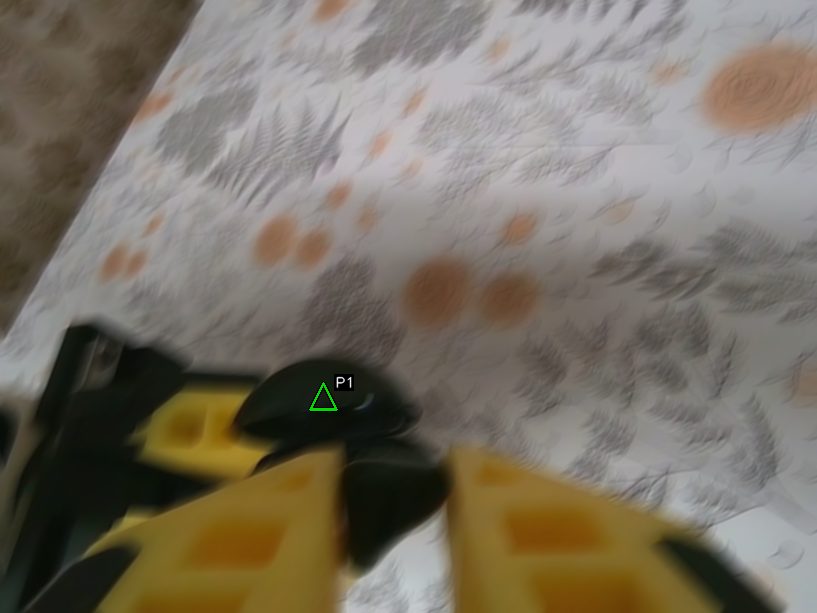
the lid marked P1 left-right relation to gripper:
Left.
